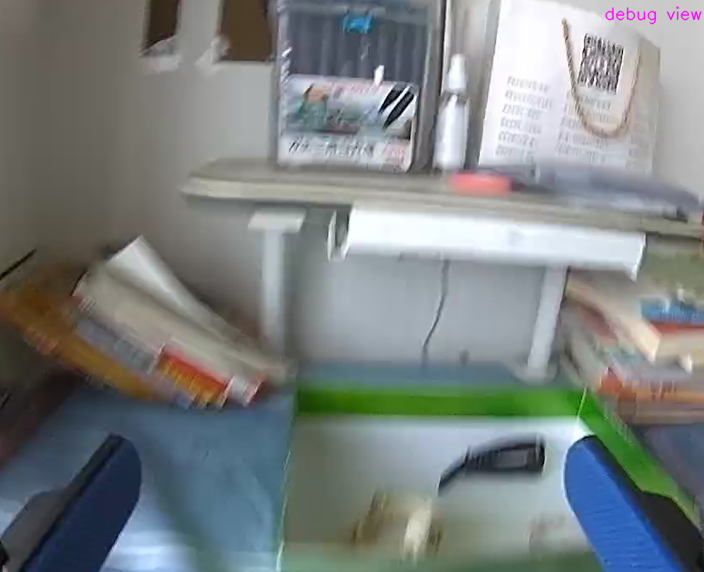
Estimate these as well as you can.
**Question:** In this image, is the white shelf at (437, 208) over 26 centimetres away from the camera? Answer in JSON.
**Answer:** {"value": true}

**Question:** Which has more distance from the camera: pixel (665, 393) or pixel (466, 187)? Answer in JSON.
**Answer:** {"value": "pixel (665, 393)"}

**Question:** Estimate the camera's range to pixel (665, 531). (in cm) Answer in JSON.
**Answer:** {"value_cm": 7.0}

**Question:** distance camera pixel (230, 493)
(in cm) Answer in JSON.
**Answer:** {"value_cm": 39.3}

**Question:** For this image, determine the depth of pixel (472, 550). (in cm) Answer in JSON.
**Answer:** {"value_cm": 34.7}

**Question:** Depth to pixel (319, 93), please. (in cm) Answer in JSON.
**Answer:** {"value_cm": 44.8}

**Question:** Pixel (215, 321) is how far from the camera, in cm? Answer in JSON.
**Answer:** {"value_cm": 50.6}

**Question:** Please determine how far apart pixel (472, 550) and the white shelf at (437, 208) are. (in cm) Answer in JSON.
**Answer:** {"value_cm": 25.3}

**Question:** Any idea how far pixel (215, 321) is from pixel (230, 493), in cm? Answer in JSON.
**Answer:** {"value_cm": 17.8}

